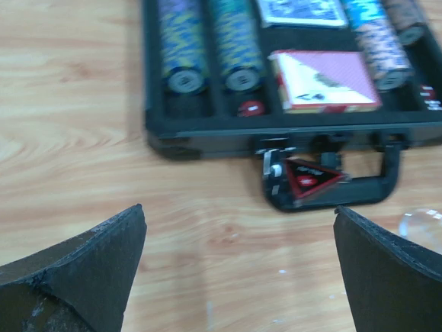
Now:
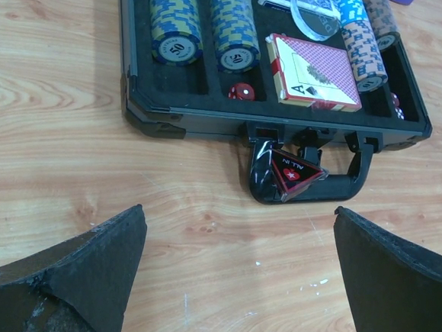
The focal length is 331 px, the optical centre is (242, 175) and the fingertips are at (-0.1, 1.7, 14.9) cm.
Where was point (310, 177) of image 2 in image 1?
[326, 181]
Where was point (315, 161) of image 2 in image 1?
[334, 165]
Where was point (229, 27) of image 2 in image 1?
[229, 54]
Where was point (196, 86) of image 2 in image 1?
[207, 110]
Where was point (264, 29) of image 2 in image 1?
[270, 48]
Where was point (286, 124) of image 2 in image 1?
[294, 133]
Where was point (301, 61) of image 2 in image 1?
[308, 70]
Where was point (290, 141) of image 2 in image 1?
[309, 149]
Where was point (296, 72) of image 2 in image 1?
[303, 81]
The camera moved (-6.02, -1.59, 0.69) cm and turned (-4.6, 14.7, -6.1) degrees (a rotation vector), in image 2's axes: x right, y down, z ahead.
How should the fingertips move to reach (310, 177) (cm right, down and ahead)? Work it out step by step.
Match in image 1: (326, 181)
Lens distortion: small
With the camera's turn undone = (326, 181) rotated by (4.6, -14.7, 6.1) degrees = (240, 159)
Disparity in x = 240 - 310 = -70 px
Pixels from centre = 240 - 242 = -2 px
Depth = (focal length × move right - pixels from centre × move ahead) / disparity = (331 × (-6.02) - (-2) × 0.69) / (-70) = (-1992.62 - (-1.38)) / (-70) = -1991.24 / (-70) = 28.4 cm
Right of the camera = (x - centre x) × depth / focal length = (310 - 242) × 28.4 / 331 = 5.8 cm
Down from the camera = (y - centre y) × depth / focal length = (177 - 175) × 28.4 / 331 = 0.2 cm
Offset = (right, down, depth) - fingertips = (5.8, 0.2, 28.4) - (-0.1, 1.7, 14.9) = (5.9, -1.5, 13.5) cm
Between the fingers? no
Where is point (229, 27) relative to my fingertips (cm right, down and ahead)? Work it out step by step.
Match in image 1: (229, 54)
Lens distortion: small
With the camera's turn undone = (229, 54) rotated by (4.6, -14.7, 6.1) degrees = (155, 12)
Disparity in x = 155 - 229 = -74 px
Pixels from centre = 155 - 242 = -87 px
Depth = (focal length × move right - pixels from centre × move ahead) / disparity = (331 × (-6.02) - (-87) × 0.69) / (-74) = (-1992.62 - (-60.03)) / (-74) = -1932.59 / (-74) = 26.1 cm
Right of the camera = (x - centre x) × depth / focal length = (229 - 242) × 26.1 / 331 = -1.0 cm
Down from the camera = (y - centre y) × depth / focal length = (27 - 175) × 26.1 / 331 = -11.7 cm
Offset = (right, down, depth) - fingertips = (-1.0, -11.7, 26.1) - (-0.1, 1.7, 14.9) = (-0.9, -13.4, 11.2) cm
Between the fingers? no
